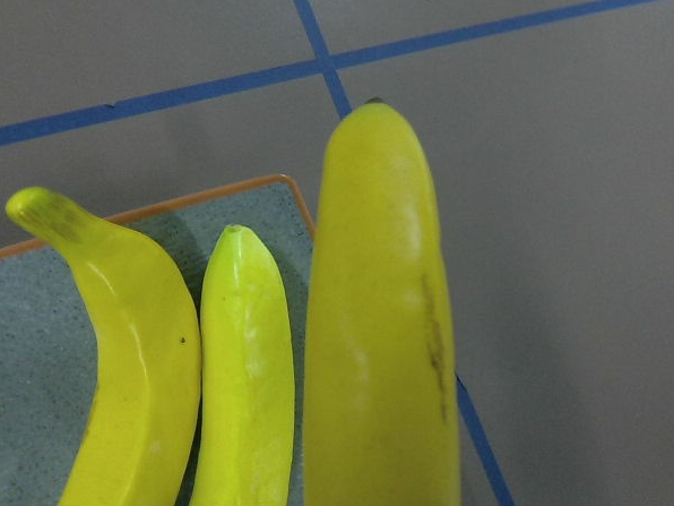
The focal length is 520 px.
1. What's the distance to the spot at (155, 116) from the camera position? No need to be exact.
approx. 12 inches
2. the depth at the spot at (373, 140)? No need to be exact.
approx. 6 inches
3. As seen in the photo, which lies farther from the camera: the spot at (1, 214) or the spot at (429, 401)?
the spot at (1, 214)
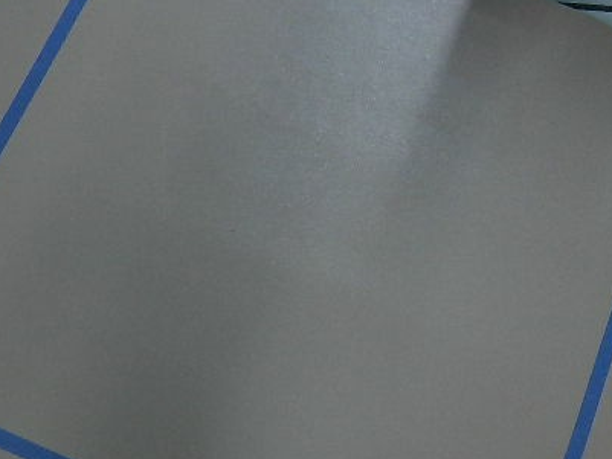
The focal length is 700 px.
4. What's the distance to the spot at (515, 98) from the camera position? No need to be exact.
approx. 19 inches
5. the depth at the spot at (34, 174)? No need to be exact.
approx. 17 inches
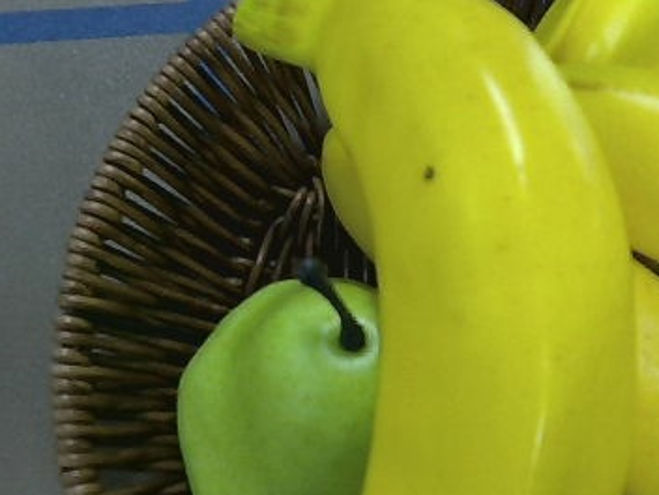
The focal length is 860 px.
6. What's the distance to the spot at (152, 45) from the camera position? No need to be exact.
approx. 10 inches
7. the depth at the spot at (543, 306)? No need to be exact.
approx. 5 inches
